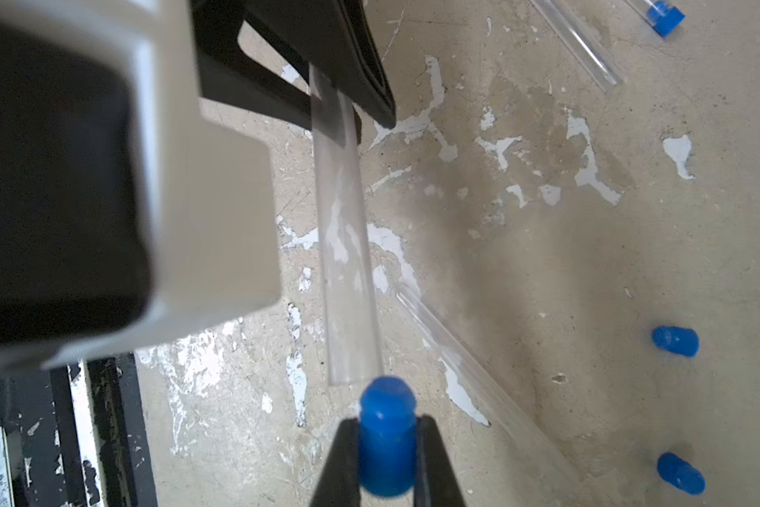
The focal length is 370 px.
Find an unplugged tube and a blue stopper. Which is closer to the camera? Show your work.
Unplugged tube: pixel (502, 411), depth ~ 23.1 cm
Blue stopper: pixel (389, 402), depth ~ 8.7 cm
Compare the depths: 8.7 < 23.1
Answer: blue stopper
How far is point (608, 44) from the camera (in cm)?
26.6
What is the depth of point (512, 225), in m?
0.246
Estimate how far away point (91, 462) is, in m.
0.215
